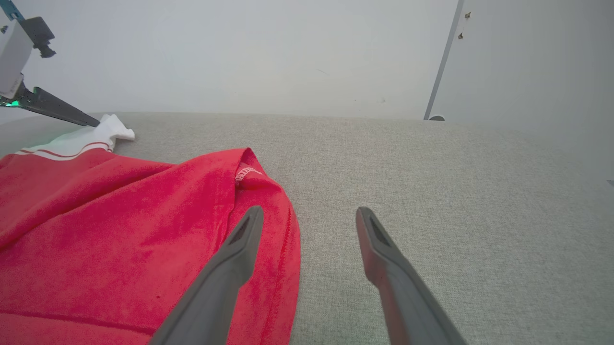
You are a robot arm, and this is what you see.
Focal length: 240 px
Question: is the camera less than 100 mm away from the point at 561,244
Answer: No

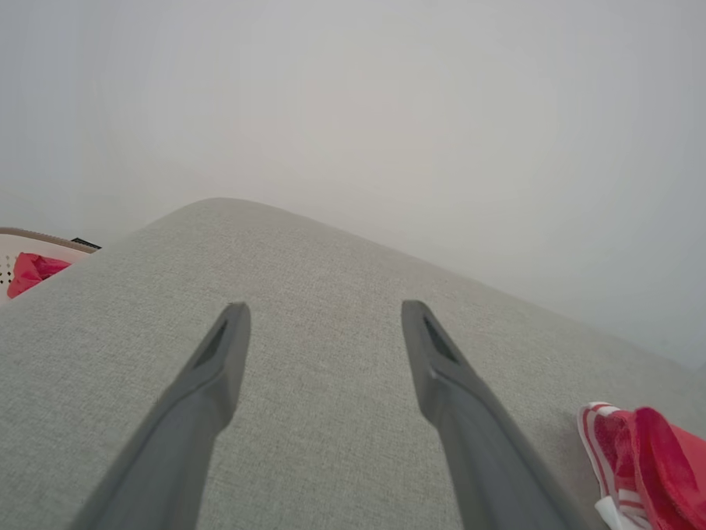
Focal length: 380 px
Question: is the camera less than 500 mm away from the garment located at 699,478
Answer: Yes

